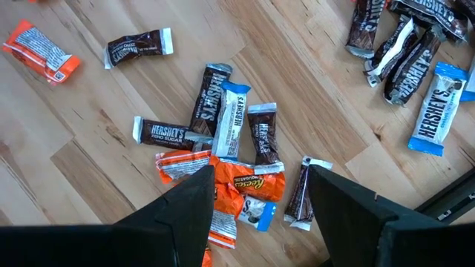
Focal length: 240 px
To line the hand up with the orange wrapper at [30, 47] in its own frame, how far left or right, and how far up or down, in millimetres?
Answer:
It's 239 millimetres to the left and 54 millimetres up in the gripper's frame.
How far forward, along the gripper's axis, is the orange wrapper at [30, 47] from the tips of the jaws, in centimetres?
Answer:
Close to 17.8 centimetres.
